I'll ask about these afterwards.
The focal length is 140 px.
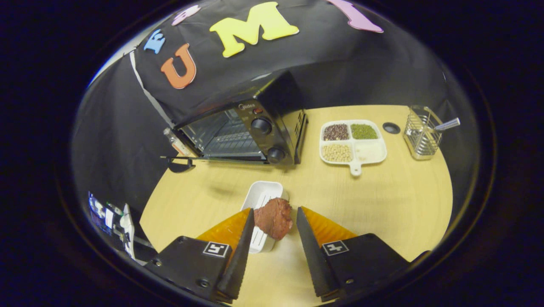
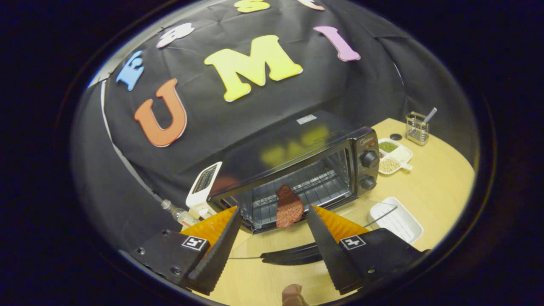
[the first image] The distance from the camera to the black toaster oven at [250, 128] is 23.2 cm.
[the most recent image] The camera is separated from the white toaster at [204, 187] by 32.4 cm.
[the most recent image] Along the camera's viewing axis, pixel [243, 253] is 25.8 cm out.
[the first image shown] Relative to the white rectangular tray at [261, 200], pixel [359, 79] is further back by 11.5 cm.
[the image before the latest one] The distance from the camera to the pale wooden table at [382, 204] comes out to 18.0 cm.
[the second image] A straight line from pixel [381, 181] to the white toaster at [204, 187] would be 49.3 cm long.
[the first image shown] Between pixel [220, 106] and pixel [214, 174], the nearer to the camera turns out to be pixel [220, 106].
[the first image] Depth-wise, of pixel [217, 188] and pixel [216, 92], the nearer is pixel [217, 188].
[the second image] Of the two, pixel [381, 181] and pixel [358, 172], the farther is pixel [381, 181].
